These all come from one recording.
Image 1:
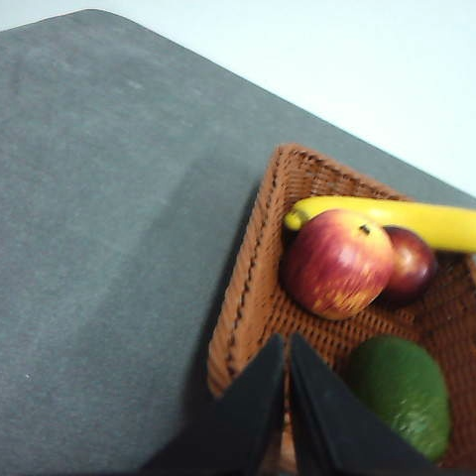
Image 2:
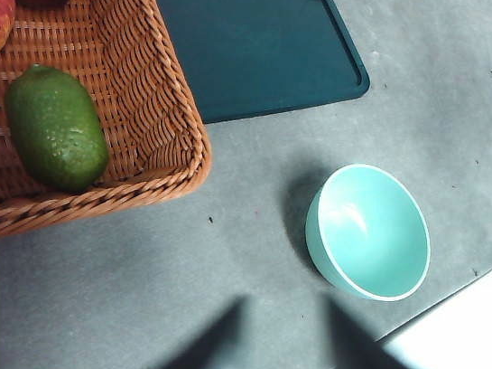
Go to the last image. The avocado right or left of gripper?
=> left
